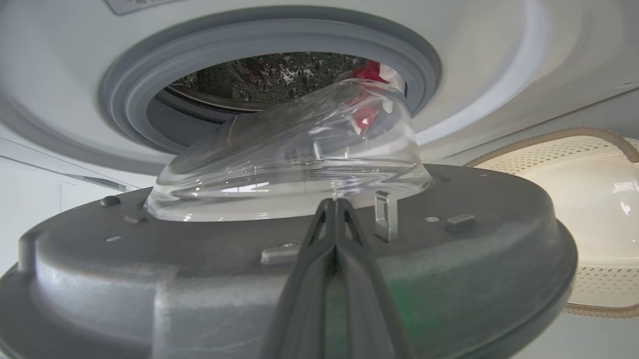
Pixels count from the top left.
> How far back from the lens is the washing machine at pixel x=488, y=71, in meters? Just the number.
0.232
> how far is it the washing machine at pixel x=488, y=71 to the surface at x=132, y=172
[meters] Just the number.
0.414
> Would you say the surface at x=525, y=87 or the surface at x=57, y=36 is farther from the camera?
surface at x=525, y=87
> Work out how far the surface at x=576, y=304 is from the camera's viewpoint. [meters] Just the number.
0.324
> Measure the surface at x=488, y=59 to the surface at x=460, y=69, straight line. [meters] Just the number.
0.022
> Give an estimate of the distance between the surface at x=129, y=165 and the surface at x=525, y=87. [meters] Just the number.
0.452
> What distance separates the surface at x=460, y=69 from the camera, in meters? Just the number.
0.231
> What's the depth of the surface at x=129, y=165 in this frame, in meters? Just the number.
0.340
